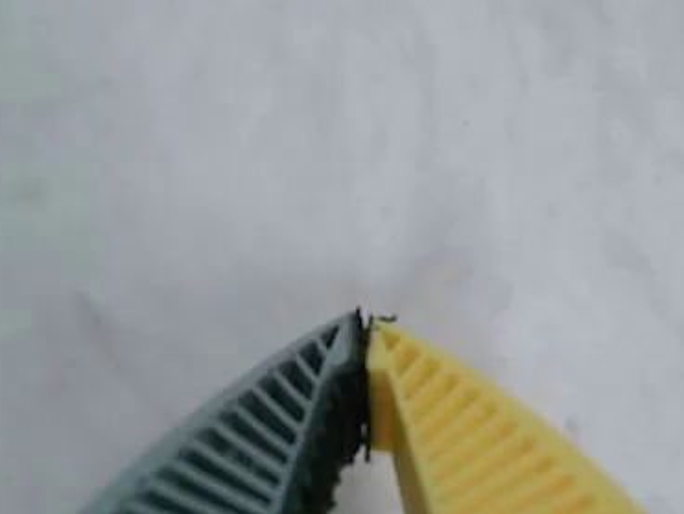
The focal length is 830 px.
**Tell me the distance from the viewpoint to the surface at [312, 382]. Answer in inches. Use a full sentence.**
The estimated depth of the surface at [312, 382] from the camera is 4 inches.

**I'd like the distance from the camera to the surface at [168, 109]. Answer in inches. Use a full sentence.**
From the look of it, the surface at [168, 109] is 6 inches from the camera.

**Depth reading at the surface at [566, 284], in inches? Use a full sentence.**
The camera is separated from the surface at [566, 284] by 6 inches.

**How far does the surface at [48, 444] lie from the point of view of this shot, in inches? Use a full sentence.**
The camera sees the surface at [48, 444] at a depth of 6 inches.

**need distance the surface at [48, 444] to the surface at [312, 382]
Answer in inches. Use a full sentence.**
The straight-line distance between the surface at [48, 444] and the surface at [312, 382] is 3 inches.

